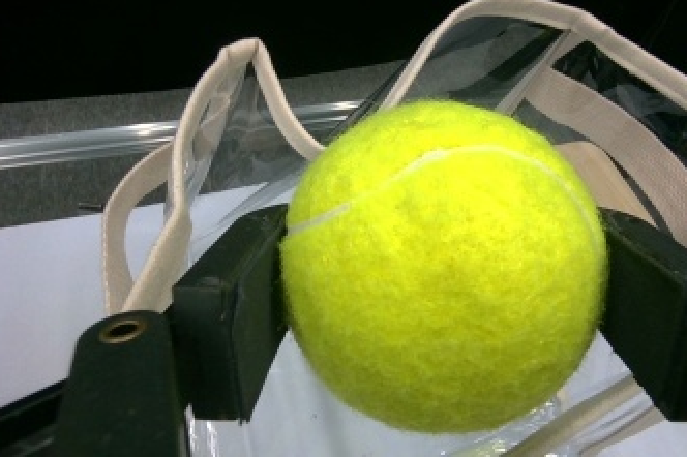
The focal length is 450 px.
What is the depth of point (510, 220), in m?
0.072
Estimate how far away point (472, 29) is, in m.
0.213
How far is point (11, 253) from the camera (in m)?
0.319
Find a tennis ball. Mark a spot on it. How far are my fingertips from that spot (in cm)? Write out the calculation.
Where the fingertips would meet: pixel (433, 242), depth ≈ 11.2 cm
Tennis ball: pixel (443, 267), depth ≈ 7.1 cm
Forward = object depth − fingertip depth = 7.1 − 11.2 = -4.1 cm
Right of the fingertips ≈ -0.2 cm
Down from the fingertips ≈ 0.1 cm
Distance = √(forward² + right² + down²) = √((-4.1)² + (-0.2)² + 0.1²) = 4.1 cm
